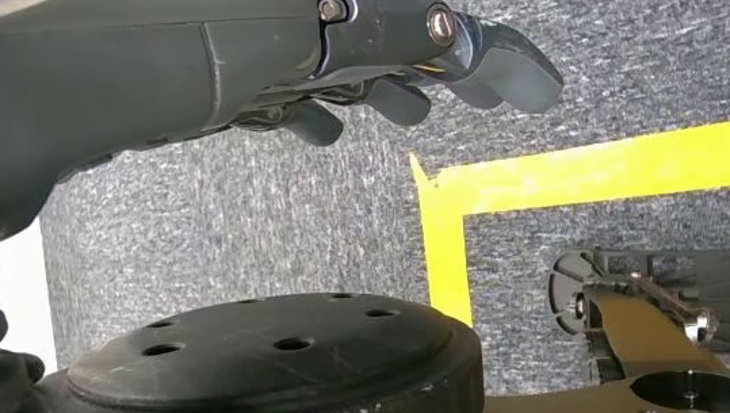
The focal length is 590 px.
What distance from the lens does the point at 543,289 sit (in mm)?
552

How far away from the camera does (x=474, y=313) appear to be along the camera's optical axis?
60.9cm

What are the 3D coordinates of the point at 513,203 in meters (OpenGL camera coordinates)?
(0.148, 0.002, -0.572)

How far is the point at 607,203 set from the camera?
50.6 cm

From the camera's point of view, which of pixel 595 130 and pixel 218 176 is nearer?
pixel 595 130

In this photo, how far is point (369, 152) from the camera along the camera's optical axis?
69.4cm

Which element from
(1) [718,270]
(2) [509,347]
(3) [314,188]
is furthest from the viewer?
(3) [314,188]

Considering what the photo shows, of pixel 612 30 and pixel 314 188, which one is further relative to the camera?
pixel 314 188

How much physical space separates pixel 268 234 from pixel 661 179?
0.524m

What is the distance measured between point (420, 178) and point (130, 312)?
70.4cm

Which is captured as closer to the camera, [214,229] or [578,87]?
[578,87]

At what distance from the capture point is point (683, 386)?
0.682ft

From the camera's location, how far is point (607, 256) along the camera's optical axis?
0.499 metres

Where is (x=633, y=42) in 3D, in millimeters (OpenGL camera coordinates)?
(227, 138, -487)

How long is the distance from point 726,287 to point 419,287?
1.030 feet

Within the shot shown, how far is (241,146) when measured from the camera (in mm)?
855

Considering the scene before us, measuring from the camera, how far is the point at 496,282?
588 millimetres

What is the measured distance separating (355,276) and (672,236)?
37.3 cm

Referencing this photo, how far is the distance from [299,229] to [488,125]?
0.310 m

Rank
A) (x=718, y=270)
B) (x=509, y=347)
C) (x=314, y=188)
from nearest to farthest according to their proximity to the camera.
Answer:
(x=718, y=270), (x=509, y=347), (x=314, y=188)

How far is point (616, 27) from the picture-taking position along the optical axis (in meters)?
0.496

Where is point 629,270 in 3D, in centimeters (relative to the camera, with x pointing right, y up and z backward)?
(22.7, -5.5, -48.8)

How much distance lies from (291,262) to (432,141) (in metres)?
0.281
